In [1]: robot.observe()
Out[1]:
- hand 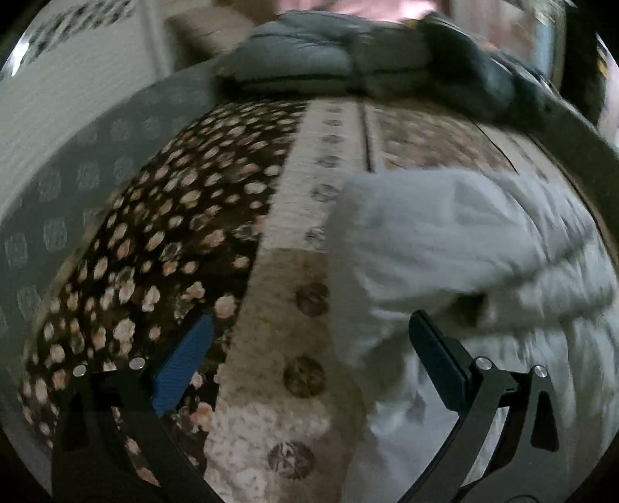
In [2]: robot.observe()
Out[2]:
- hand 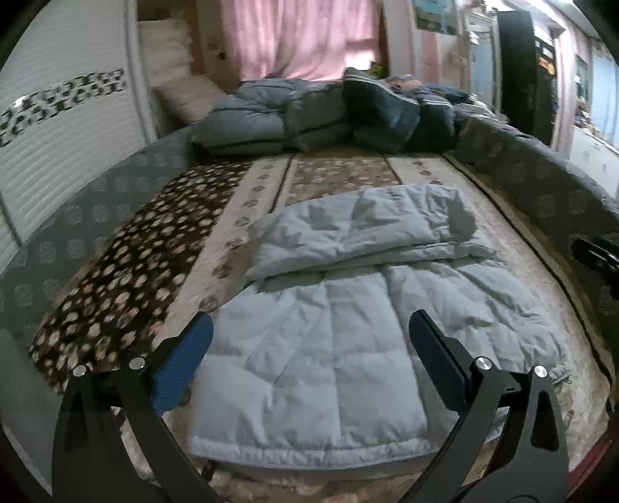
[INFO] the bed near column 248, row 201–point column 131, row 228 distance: 0.48 m
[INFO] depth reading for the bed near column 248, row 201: 0.77 m
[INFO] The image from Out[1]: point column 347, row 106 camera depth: 0.68 m
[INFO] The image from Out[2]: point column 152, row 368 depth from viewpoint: 0.06 m
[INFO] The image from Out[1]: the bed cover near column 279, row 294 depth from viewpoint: 0.30 m
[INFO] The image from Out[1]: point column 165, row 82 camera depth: 0.60 m
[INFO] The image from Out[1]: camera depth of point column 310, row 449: 0.18 m
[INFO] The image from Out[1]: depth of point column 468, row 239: 0.16 m
